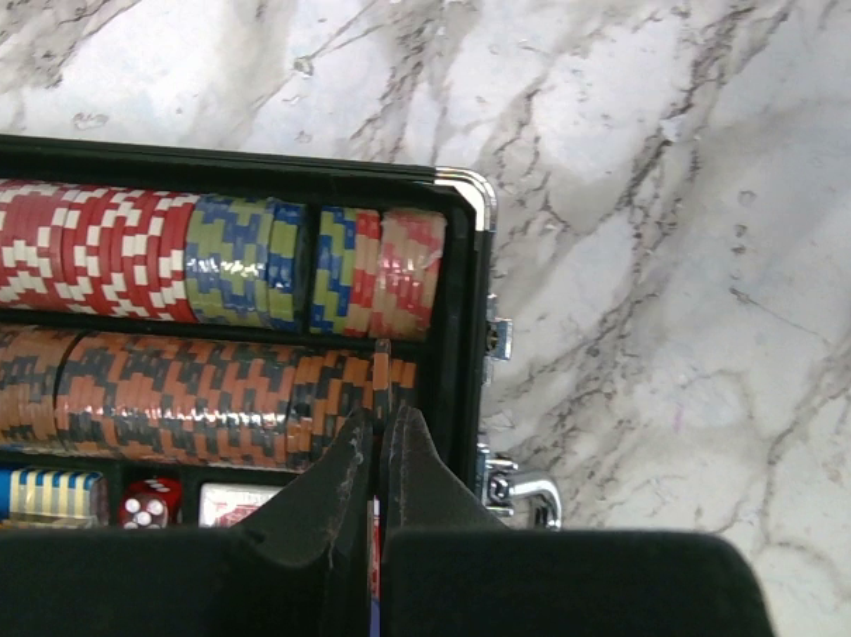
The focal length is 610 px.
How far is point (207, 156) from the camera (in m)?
0.18
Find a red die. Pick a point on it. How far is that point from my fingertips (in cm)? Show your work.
Where the fingertips would meet: at (388, 421), depth ~ 14.9 cm
Red die: at (149, 509), depth ~ 19.4 cm
Ahead = object depth - fingertip depth = 19.4 - 14.9 = 4.5 cm
Right of the fingertips ~ -7.8 cm
Down from the fingertips ~ 3.4 cm
Total distance = sqrt(ahead**2 + right**2 + down**2) = sqrt(4.5**2 + (-7.8)**2 + 3.4**2) = 9.6 cm
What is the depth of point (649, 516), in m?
0.22
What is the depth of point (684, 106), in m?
0.22
